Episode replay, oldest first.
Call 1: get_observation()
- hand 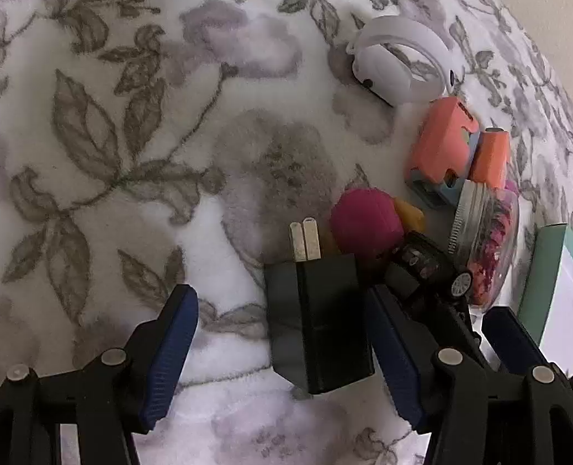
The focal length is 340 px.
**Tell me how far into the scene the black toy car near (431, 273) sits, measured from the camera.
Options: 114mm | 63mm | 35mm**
114mm

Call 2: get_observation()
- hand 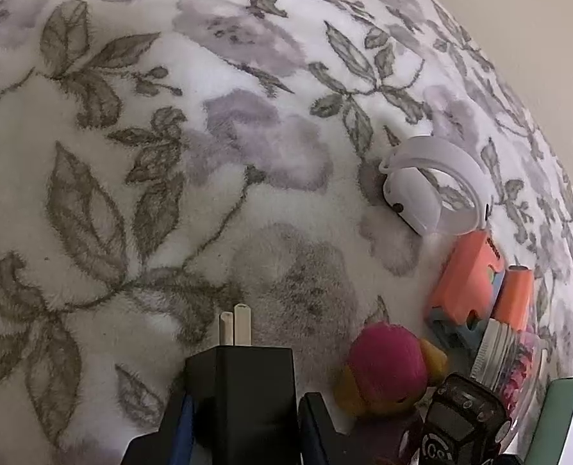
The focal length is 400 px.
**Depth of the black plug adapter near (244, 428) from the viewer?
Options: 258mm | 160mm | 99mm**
99mm

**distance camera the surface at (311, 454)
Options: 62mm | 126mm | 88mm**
88mm

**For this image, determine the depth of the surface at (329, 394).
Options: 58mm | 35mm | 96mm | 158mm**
158mm

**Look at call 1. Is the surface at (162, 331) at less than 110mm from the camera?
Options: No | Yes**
Yes

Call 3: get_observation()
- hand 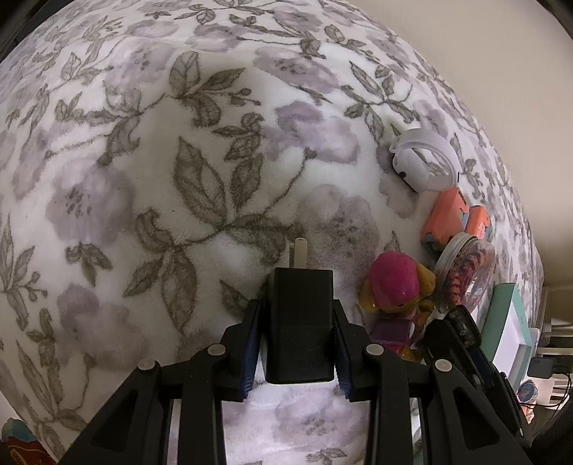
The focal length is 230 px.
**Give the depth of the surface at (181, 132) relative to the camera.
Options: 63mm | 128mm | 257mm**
128mm

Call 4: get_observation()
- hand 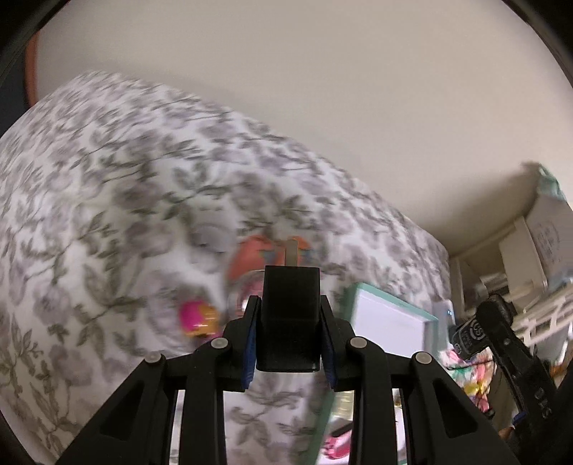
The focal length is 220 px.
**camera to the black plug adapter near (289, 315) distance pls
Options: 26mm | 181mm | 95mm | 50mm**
95mm

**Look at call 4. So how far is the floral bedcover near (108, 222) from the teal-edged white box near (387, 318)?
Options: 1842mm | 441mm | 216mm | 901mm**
441mm

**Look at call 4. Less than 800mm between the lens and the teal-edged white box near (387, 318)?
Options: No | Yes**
Yes

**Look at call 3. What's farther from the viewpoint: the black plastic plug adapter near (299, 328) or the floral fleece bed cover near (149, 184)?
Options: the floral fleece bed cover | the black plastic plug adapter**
the floral fleece bed cover

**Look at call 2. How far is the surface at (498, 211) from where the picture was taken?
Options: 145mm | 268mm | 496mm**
268mm

